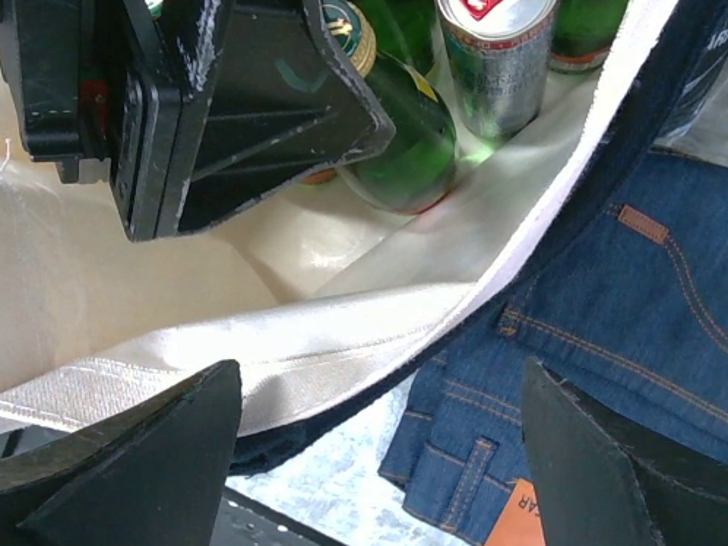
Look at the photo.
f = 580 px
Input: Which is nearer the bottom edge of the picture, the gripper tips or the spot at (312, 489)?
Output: The spot at (312, 489).
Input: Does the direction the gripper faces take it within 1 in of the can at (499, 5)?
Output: No.
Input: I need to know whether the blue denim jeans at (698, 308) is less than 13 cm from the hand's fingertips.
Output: No.
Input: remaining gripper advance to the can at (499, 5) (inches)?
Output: 6.5
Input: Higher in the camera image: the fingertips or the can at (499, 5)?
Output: The can at (499, 5).
